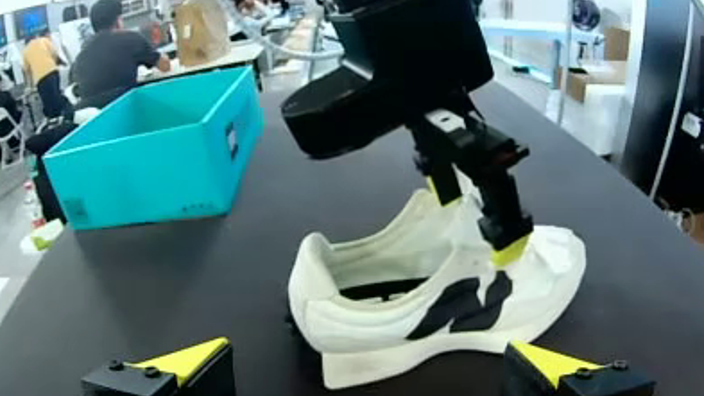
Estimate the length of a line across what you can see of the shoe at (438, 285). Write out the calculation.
Real size ~ 13.4 cm
Edges: (418, 193), (453, 350)
Apparent size = sqrt((453 - 418)**2 + (350 - 193)**2) = 161 px
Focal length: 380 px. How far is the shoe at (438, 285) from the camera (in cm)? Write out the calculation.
Depth = focal length * real size / apparent size = 380 * 13.4 / 161 = 31.6 cm
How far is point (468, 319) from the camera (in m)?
0.28
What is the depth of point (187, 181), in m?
0.48
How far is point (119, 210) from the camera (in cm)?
48.6
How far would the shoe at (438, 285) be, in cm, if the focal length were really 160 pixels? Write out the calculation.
Depth = focal length * real size / apparent size = 160 * 13.4 / 161 = 13.3 cm
